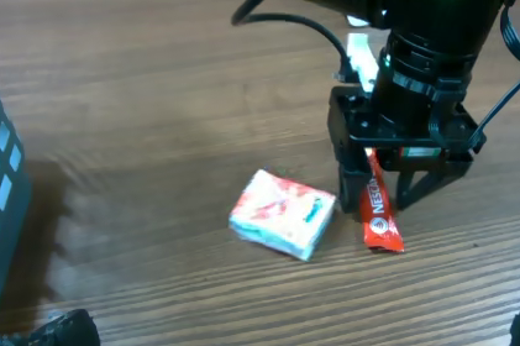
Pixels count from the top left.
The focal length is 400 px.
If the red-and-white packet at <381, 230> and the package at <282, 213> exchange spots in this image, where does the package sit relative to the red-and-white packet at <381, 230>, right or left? right
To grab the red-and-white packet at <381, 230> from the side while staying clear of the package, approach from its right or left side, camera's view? right
